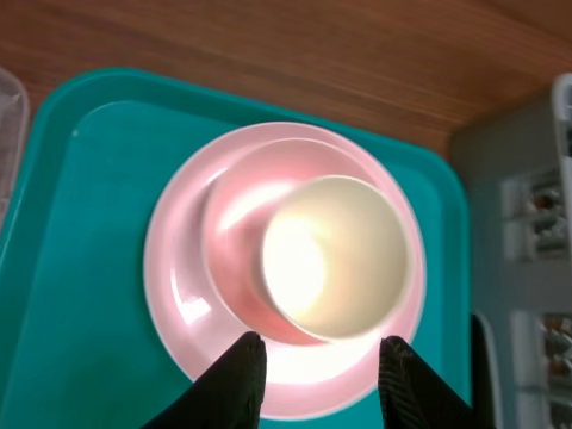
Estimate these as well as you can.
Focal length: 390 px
how far r the fingers from the pale pink dish at [321, 375]
Reply in plain English.
Something like 16.6 centimetres.
